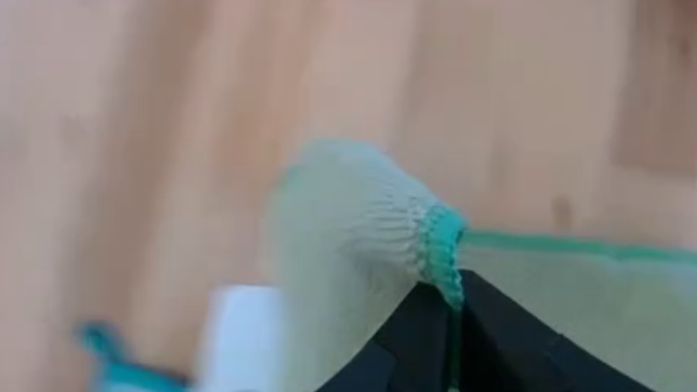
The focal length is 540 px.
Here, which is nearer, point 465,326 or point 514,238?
point 465,326

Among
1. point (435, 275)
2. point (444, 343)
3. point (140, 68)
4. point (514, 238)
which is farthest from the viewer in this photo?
point (140, 68)

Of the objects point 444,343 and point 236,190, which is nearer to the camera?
point 444,343

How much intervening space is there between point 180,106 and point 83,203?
59 millimetres

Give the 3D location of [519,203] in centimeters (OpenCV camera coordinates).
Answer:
(7.5, 0.3, 22.8)

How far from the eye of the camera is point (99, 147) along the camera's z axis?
0.24 metres

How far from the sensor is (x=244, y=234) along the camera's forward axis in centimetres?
23.5

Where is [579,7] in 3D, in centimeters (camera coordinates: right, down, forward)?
(10.6, -8.6, 23.6)

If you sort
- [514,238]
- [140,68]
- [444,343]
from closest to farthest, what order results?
[444,343], [514,238], [140,68]

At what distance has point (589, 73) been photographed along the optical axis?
0.760 ft

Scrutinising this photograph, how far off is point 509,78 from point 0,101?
22.7cm

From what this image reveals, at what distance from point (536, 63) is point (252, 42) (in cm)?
12.8

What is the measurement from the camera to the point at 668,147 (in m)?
0.23

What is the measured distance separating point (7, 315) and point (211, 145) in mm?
112

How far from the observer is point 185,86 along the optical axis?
0.24m

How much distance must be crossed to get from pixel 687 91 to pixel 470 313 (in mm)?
207

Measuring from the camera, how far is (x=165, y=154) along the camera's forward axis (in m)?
0.24

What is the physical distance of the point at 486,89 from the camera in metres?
0.23

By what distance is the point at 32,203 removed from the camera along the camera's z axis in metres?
0.24

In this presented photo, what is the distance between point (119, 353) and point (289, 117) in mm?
124

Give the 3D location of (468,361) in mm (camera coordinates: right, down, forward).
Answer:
(20, 27, 86)

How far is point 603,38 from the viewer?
23.3 centimetres
